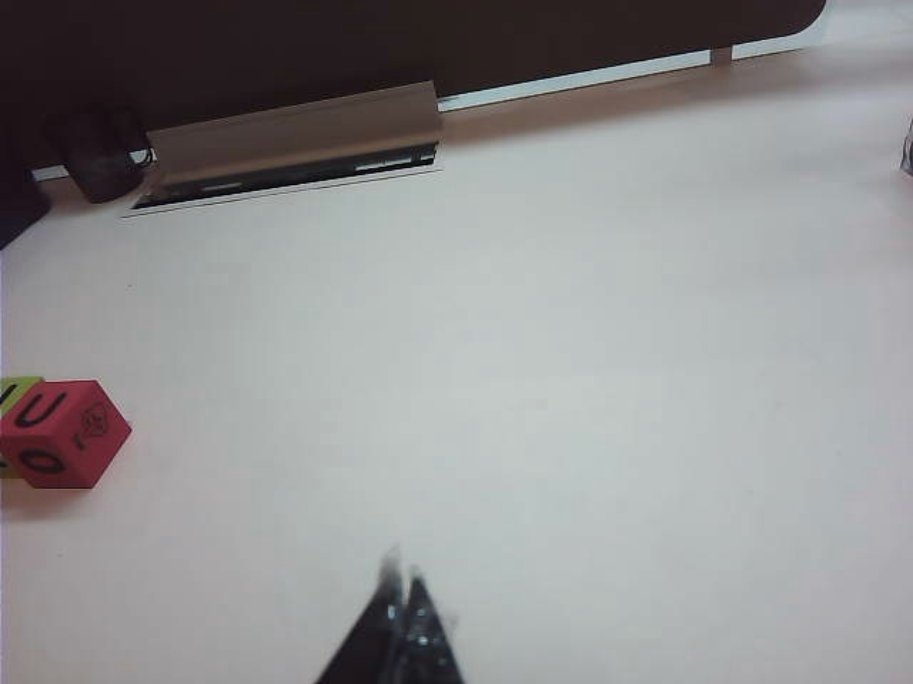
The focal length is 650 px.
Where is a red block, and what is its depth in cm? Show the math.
Location: (64, 431)
Edges: (26, 395), (101, 473)
Size in the image = √((101 − 26)² + (473 − 395)²) = 108 px
Real size ≈ 7.2 cm
Distance from the camera = focal length × real size ÷ size in the image = 650 × 7.2 ÷ 108 = 43.3 cm
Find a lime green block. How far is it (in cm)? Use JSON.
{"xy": [14, 388], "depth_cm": 44.8}
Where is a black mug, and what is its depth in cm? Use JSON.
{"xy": [93, 138], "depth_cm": 77.5}
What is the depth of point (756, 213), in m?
0.513
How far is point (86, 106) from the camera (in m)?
0.810
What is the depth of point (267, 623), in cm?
32.9
